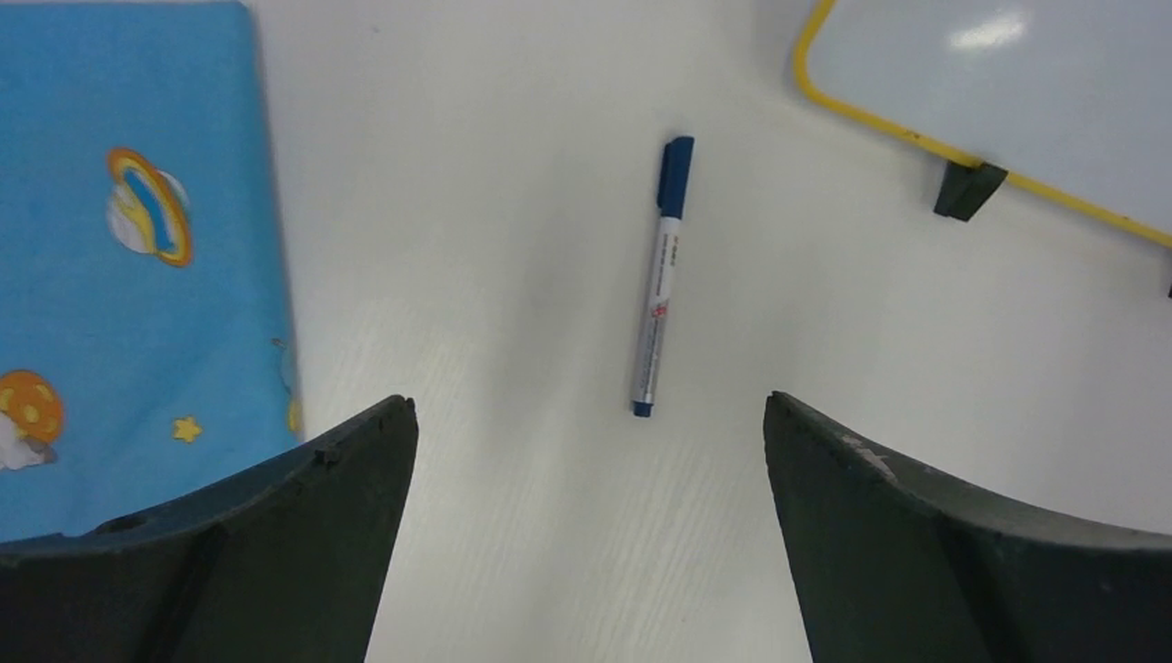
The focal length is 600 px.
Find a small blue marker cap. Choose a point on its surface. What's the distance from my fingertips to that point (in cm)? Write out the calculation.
Where the fingertips would meet: at (587, 408), depth ≈ 14.9 cm
Small blue marker cap: at (677, 151), depth ≈ 29.5 cm
Forward = object depth − fingertip depth = 29.5 − 14.9 = 14.6 cm
Right of the fingertips ≈ 4.3 cm
Down from the fingertips ≈ -10.9 cm
Total distance = √(forward² + right² + down²) = √(14.6² + 4.3² + (-10.9)²) = 18.7 cm
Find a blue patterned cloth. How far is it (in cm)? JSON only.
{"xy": [148, 406], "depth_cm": 26.4}
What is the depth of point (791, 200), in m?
0.31
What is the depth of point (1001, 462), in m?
0.33
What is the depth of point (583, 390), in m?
0.30
